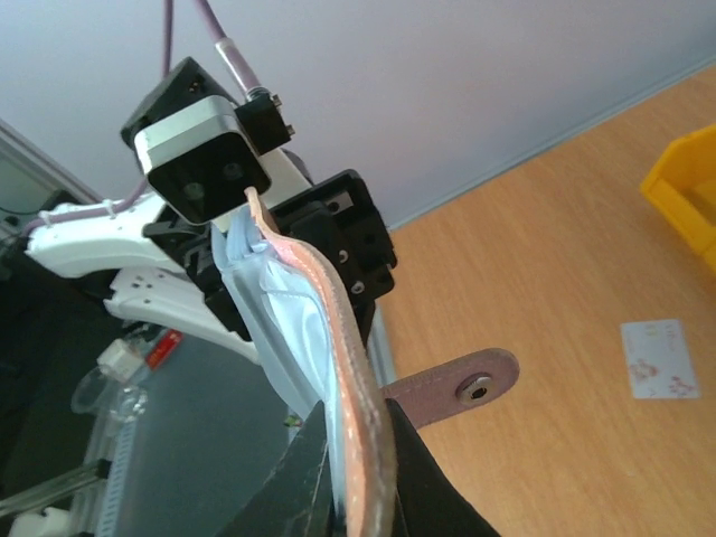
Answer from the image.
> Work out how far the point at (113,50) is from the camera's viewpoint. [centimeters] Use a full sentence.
The estimated depth of the point at (113,50) from the camera is 56.2 centimeters.
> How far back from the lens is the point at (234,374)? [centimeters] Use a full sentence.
From where the picture was taken, the point at (234,374) is about 74.7 centimeters away.
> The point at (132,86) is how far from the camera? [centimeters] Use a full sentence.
The estimated depth of the point at (132,86) from the camera is 59.7 centimeters.
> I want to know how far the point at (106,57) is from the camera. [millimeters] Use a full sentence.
The point at (106,57) lies at roughly 567 millimeters from the camera.
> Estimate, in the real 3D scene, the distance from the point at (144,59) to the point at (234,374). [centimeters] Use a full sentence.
The actual distance between the point at (144,59) and the point at (234,374) is close to 49.3 centimeters.
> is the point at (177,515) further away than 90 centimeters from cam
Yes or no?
No.
